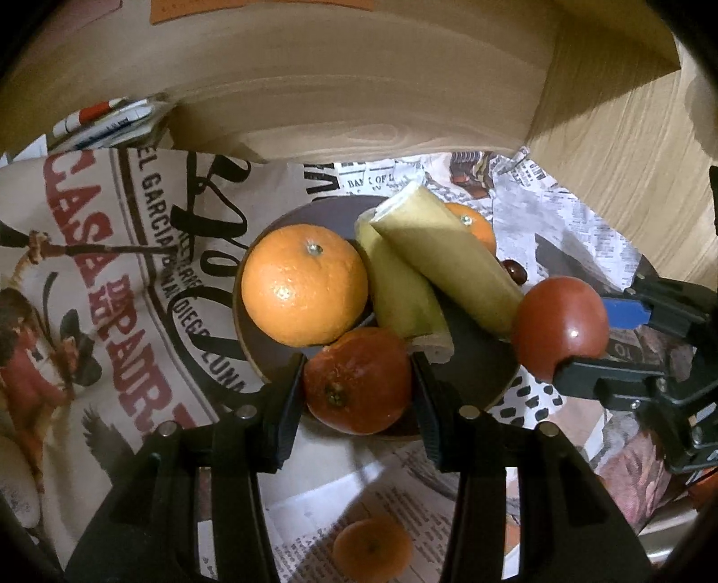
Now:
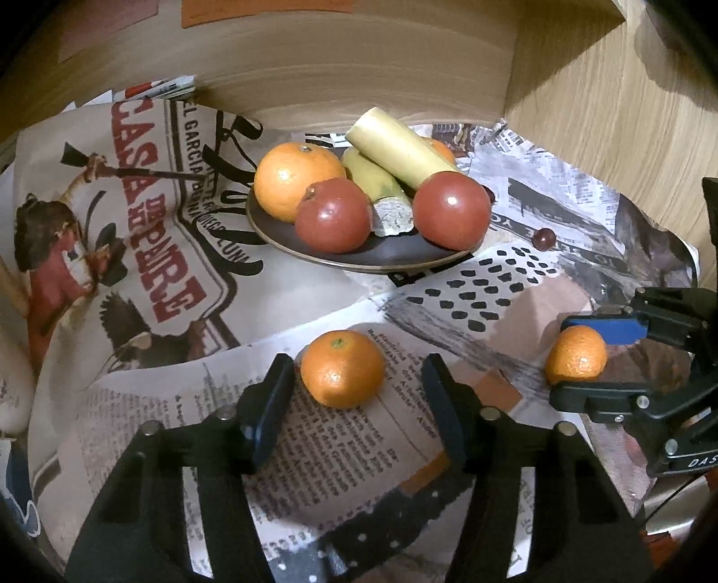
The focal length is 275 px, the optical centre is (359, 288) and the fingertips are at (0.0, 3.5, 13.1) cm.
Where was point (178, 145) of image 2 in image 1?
[136, 213]
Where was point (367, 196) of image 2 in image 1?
[399, 336]
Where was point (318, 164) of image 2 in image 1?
[333, 278]
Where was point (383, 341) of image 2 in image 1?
[407, 502]
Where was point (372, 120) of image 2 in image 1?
[411, 210]
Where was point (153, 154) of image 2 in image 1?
[106, 226]
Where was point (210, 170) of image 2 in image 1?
[183, 236]
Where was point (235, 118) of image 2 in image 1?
[214, 159]
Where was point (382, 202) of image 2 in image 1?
[416, 340]
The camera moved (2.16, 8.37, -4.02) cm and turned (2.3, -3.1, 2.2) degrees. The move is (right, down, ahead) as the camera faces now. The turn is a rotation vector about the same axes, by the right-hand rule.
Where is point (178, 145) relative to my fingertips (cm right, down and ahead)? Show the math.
In image 1: (136, 213)
Lens distortion: too large to triangulate
Depth ≈ 17.2 cm
Right of the camera ≈ -15.3 cm
Down from the camera ≈ -12.0 cm
From the fingertips = (right, down, depth) - fingertips = (-15.3, -12.0, 17.2) - (0.0, 3.5, 13.1) = (-15.3, -15.5, 4.1) cm
Is that point where the fingertips would close? no
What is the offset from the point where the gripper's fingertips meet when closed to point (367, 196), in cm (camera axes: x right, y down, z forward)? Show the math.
In image 1: (399, 336)
Lens distortion: small
Corrected for the turn = (399, 336) rotated by (-2.3, 3.1, -2.2) degrees = (417, 346)
Disparity in y = 346 - 196 = 150 px
Pixels from centre = 346 - 288 = 58 px
Depth = (focal length * move down - pixels from centre * move ahead) / disparity = (275 * 8.37 - 58 * (-4.02)) / 150 = (2301.75 - (-233.16)) / 150 = 2534.91 / 150 = 16.9 cm
Right of the camera ≈ 0.5 cm
Down from the camera ≈ -5.9 cm
From the fingertips = (right, down, depth) - fingertips = (0.5, -5.9, 16.9) - (0.0, 3.5, 13.1) = (0.5, -9.4, 3.8) cm
Is that point where the fingertips would close? no
